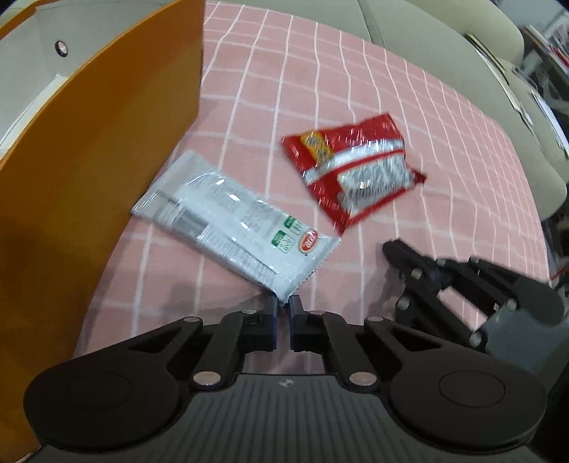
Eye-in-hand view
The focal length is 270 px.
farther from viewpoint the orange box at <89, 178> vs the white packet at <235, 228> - The white packet.
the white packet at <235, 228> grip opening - 0.052 metres.
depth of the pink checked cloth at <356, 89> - 0.272 metres.
